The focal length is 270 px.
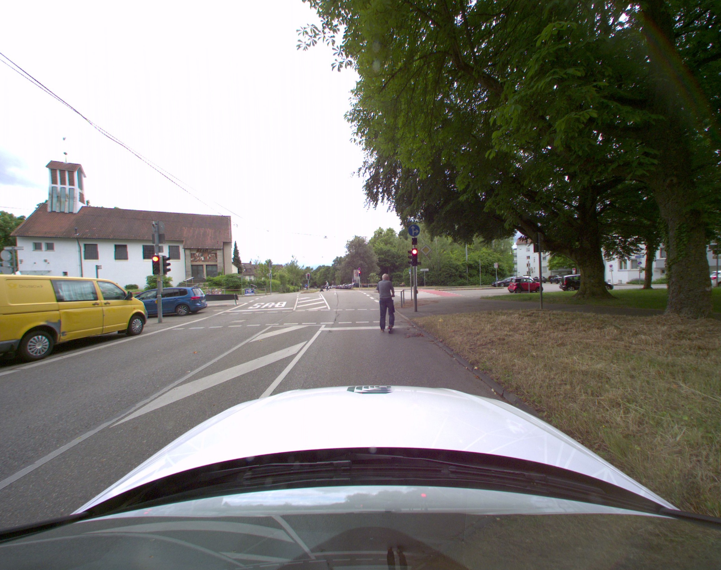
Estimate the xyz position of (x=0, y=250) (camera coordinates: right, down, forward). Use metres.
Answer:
(-17.56, -1.55, 12.96)

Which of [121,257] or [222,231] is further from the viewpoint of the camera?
[222,231]

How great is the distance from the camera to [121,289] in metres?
8.76

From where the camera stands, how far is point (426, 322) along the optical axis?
8.81 metres

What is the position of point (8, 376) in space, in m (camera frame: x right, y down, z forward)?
(-6.63, 1.70, 5.01)

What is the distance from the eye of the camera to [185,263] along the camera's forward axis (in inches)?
1645

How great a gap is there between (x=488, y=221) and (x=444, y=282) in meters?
29.9

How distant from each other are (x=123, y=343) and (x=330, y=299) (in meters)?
15.9

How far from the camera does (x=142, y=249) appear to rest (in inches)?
1627

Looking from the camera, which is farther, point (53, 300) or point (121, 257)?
point (121, 257)

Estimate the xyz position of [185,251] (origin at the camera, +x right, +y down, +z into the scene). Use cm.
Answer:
(-2789, -492, 4178)

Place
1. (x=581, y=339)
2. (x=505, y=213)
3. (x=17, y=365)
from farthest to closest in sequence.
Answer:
(x=505, y=213) → (x=17, y=365) → (x=581, y=339)

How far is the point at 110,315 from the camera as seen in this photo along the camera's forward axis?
809cm

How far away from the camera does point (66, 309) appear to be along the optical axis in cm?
680

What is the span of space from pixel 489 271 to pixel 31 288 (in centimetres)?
4793

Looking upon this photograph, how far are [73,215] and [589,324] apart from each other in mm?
60839

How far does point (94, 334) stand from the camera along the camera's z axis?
7575mm

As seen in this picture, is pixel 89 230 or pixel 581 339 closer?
pixel 581 339

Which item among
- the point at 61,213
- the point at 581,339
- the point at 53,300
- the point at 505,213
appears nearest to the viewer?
the point at 581,339

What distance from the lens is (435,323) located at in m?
8.12

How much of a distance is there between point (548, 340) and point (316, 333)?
5.97 metres

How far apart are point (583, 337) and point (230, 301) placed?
25051mm

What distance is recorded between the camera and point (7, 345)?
18.3ft
